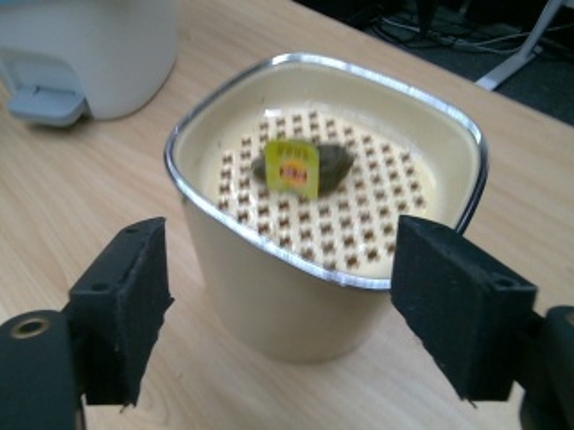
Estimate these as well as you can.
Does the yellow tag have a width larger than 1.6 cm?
yes
